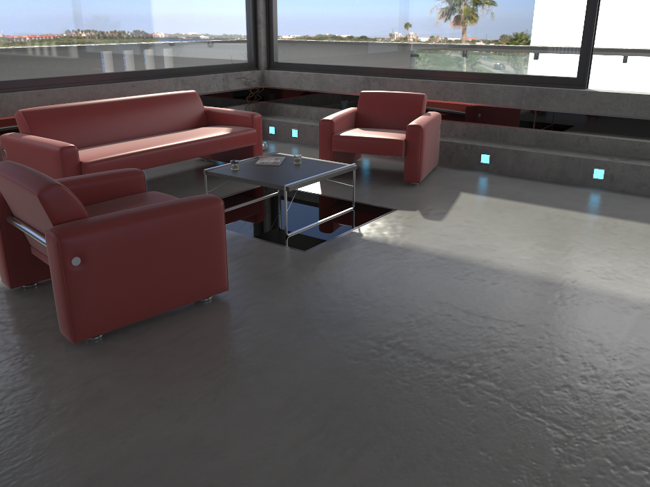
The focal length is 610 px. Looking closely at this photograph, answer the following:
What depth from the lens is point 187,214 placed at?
357cm

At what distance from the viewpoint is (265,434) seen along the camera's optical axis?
105 inches

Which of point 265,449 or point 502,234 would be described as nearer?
point 265,449

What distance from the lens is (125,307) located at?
344cm

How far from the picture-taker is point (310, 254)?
15.4 feet

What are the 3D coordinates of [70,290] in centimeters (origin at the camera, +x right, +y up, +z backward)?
(-133, -24, -320)

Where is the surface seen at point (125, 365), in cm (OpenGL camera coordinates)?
(-103, -63, -317)

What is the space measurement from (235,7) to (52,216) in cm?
651

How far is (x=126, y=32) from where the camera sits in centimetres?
748

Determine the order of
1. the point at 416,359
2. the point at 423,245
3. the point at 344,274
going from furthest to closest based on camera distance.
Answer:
the point at 423,245 > the point at 344,274 > the point at 416,359

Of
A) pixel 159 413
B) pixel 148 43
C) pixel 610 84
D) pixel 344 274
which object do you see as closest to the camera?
pixel 159 413

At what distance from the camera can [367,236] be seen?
16.7 feet

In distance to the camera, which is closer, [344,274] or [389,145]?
[344,274]

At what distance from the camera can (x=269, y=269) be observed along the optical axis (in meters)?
4.40

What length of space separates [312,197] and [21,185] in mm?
3270

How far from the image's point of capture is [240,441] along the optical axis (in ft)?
8.57

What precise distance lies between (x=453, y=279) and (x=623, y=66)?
614cm

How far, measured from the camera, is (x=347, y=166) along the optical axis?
5593 millimetres

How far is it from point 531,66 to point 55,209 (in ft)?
19.2

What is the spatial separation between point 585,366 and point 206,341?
79.4 inches

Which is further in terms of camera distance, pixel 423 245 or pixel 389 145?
pixel 389 145

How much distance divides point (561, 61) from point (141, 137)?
15.8ft

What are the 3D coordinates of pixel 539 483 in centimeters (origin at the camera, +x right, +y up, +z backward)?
(83, -93, -238)
